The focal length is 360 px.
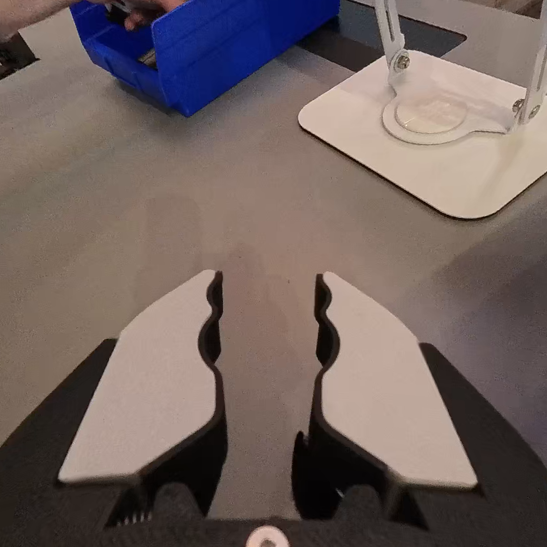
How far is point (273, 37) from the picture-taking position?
46.2 centimetres

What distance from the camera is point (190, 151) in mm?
405

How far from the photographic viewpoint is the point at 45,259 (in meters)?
0.348

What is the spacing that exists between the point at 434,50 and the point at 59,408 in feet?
1.647

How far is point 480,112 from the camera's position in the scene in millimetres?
339

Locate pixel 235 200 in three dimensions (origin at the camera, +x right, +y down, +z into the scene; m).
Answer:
(-0.036, -0.067, 0.347)

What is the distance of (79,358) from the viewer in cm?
27.6

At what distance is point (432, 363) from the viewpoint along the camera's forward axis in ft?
0.283

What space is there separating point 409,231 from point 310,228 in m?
0.079

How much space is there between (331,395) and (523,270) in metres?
0.241

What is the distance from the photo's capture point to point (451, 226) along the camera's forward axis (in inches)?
11.23

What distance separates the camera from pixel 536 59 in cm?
26.0

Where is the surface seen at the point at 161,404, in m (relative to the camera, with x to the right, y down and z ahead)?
(-0.023, 0.028, 0.073)

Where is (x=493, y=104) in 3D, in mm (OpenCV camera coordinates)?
(200, -151, 343)

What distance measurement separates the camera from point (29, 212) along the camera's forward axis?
0.396 m
